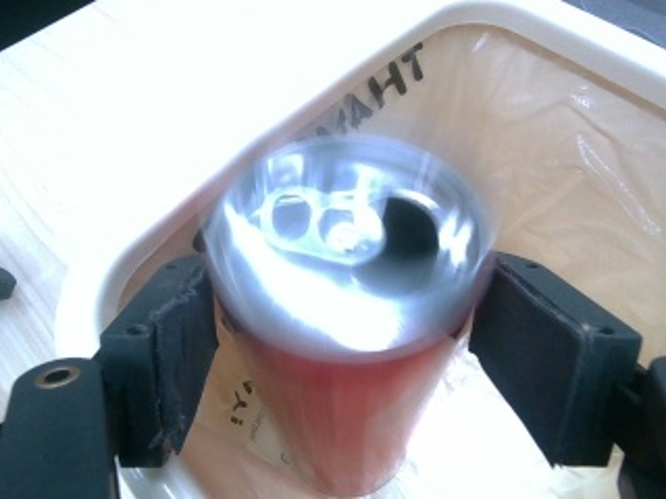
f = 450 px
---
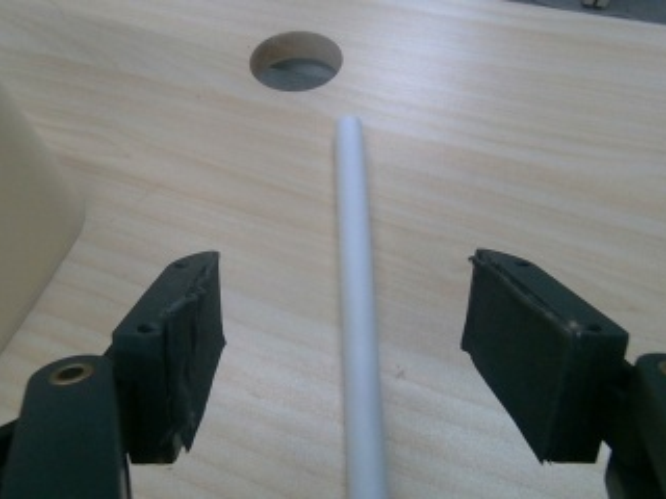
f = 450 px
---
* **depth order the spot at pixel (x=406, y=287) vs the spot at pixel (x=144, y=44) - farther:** The spot at pixel (x=144, y=44)
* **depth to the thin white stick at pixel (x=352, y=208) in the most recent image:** 18.7 centimetres
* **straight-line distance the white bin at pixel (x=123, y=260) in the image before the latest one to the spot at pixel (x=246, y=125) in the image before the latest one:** 4.1 centimetres
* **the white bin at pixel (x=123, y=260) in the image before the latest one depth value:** 9.5 centimetres
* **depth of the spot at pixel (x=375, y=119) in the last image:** 22.2 centimetres
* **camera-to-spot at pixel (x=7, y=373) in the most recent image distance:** 15.8 centimetres
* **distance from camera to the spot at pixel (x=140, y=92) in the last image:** 23.1 centimetres
